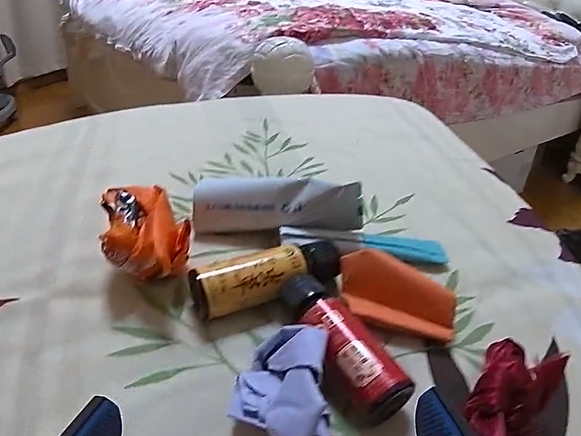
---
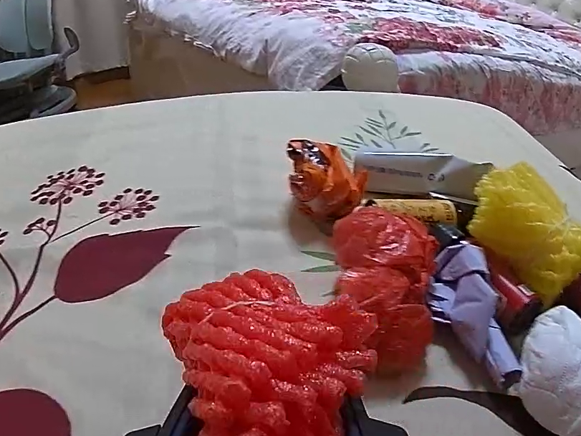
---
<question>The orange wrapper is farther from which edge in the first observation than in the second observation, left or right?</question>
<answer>right</answer>
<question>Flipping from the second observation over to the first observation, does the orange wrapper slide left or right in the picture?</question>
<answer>left</answer>
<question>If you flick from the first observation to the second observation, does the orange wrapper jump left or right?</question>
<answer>right</answer>
